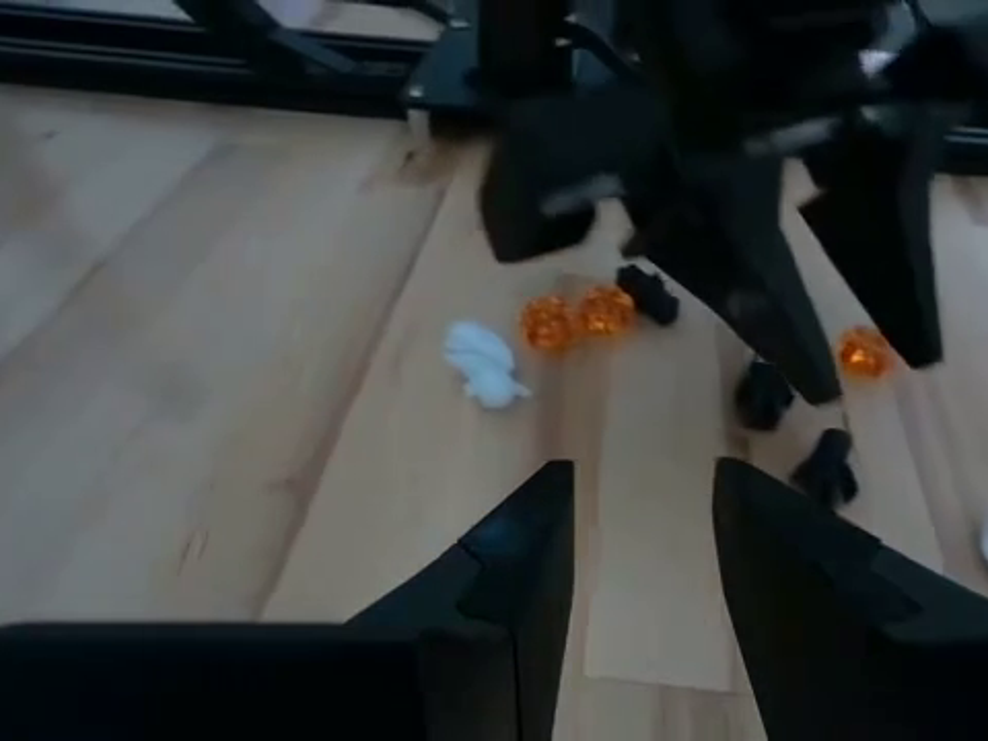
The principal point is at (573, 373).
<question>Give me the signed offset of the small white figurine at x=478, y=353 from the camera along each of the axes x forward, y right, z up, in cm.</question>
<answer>(25.7, -3.8, 0.8)</answer>
